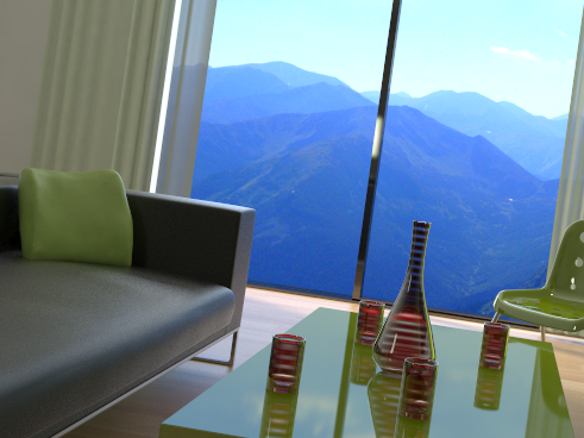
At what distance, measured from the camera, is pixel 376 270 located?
12437 millimetres

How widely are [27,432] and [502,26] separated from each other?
10.5 m

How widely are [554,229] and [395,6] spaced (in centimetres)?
161

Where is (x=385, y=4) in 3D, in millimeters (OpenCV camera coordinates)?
(1098, -2522, 12225)

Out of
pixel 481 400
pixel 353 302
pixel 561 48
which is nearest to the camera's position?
pixel 481 400

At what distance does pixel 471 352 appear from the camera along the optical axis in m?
3.18

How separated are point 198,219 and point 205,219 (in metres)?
0.03

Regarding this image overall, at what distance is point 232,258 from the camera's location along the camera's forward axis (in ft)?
13.1

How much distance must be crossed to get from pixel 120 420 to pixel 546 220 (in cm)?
938

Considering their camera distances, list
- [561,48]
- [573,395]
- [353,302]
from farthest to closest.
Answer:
[561,48] → [353,302] → [573,395]

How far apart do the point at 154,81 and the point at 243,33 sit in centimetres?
603

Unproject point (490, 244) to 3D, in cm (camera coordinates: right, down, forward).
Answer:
(231, 30, 1218)

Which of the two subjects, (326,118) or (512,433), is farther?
(326,118)

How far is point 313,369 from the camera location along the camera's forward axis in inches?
106

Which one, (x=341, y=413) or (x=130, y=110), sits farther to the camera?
(x=130, y=110)

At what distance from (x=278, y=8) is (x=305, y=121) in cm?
135

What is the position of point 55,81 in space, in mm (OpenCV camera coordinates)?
(-1406, -825, 6421)

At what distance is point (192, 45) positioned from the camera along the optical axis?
6.24 meters

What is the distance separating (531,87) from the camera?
11989mm

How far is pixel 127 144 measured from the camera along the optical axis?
6.35 metres

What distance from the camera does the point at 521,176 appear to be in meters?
12.1

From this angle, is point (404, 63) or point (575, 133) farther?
point (404, 63)

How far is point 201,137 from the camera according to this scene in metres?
12.2
